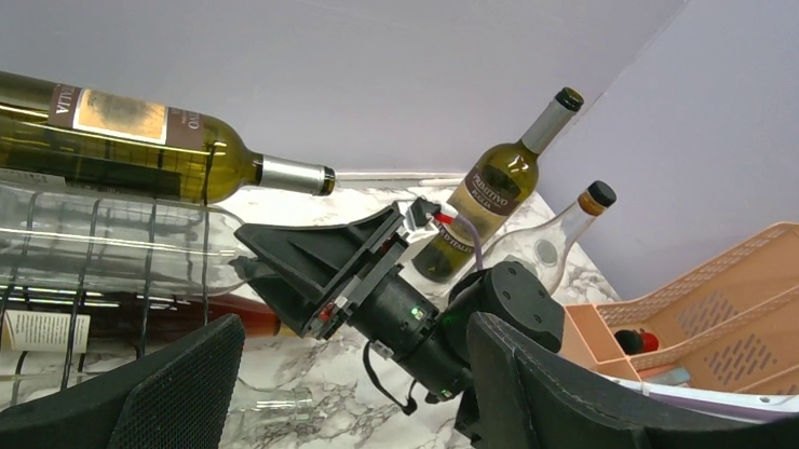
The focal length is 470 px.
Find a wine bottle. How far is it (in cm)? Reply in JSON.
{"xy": [4, 124], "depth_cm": 31.1}
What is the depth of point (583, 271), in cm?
85.7
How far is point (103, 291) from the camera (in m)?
0.368
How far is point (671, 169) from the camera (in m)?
0.804
